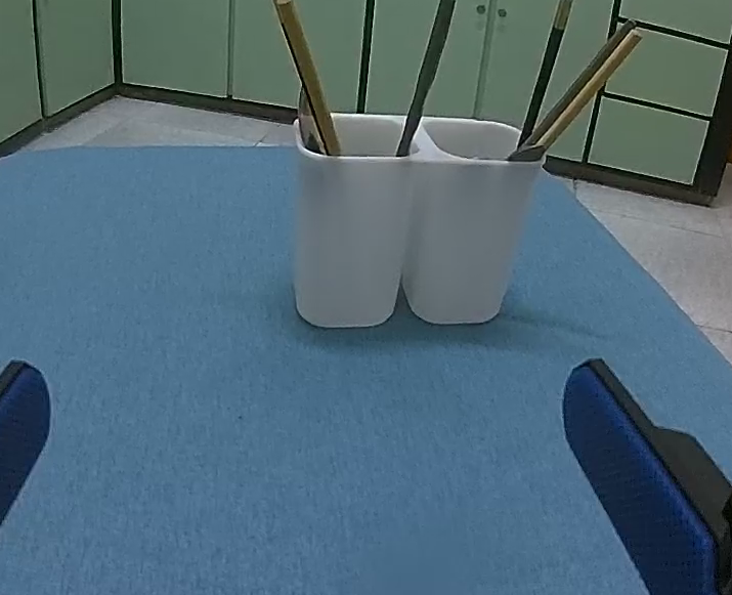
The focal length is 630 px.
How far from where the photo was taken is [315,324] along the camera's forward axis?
412 mm

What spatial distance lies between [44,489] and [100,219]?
0.269 meters

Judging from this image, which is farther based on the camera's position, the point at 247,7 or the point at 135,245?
the point at 247,7

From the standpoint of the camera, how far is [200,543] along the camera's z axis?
0.271 metres

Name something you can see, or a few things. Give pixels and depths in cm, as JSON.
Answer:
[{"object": "white two-part holder", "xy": [405, 230], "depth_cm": 38.8}, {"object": "blue cloth", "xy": [200, 549], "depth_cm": 26.8}]

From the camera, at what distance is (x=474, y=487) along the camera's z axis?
316 mm

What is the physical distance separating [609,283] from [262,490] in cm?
32.6

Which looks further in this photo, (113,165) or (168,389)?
(113,165)

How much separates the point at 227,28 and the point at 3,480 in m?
2.085

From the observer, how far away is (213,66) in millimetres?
2010

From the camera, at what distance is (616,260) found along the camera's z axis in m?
0.516

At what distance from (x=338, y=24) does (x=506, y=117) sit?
59.8 centimetres

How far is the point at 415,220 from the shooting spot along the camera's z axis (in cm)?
38.5

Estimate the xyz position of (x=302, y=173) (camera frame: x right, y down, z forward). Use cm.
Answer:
(-3.6, -7.1, 35.6)

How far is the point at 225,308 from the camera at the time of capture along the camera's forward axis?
41.5 cm

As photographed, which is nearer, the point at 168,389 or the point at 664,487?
the point at 664,487

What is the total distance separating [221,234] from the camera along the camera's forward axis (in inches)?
19.22

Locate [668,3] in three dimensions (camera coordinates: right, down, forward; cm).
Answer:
(89.5, -80.2, 152.3)
